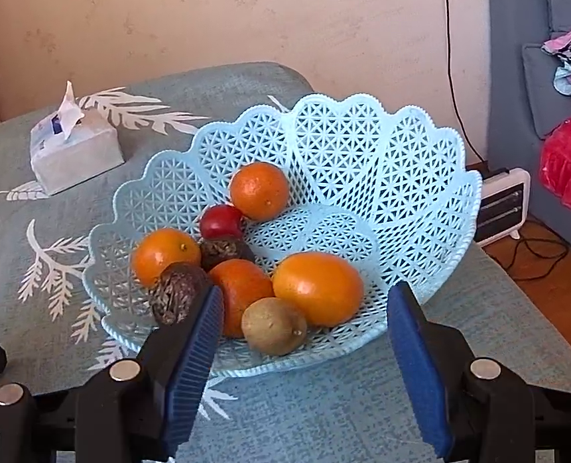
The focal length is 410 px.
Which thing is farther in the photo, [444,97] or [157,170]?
[444,97]

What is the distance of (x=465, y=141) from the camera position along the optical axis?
146.5cm

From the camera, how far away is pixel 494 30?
3.946 ft

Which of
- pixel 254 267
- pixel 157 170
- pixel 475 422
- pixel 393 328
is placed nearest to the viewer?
pixel 475 422

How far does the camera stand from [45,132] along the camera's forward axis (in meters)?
0.383

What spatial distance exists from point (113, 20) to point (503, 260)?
1407 millimetres

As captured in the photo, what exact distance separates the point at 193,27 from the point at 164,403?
1.171 meters

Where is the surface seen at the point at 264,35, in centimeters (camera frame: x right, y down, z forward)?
(-6.4, -57.4, 110.2)

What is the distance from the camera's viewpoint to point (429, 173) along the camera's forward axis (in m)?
0.225

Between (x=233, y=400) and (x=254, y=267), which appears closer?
(x=233, y=400)

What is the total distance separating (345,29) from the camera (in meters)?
1.142

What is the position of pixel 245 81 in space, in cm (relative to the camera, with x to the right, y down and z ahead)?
(-5.4, -19.6, 51.1)

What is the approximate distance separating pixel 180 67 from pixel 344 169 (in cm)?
99.2

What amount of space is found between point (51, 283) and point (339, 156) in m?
0.228

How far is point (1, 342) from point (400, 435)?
246mm

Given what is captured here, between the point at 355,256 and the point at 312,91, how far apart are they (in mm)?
341

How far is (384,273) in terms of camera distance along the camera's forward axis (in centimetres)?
21.7

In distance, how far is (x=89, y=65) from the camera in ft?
3.369

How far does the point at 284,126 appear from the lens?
0.965 ft

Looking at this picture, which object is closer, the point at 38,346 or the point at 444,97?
the point at 38,346

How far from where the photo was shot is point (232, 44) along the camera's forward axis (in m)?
1.096

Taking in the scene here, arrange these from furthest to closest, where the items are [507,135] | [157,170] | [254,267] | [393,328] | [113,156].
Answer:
[507,135] > [113,156] > [157,170] > [254,267] > [393,328]

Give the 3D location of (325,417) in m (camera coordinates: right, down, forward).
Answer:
(0.017, 0.082, 0.165)
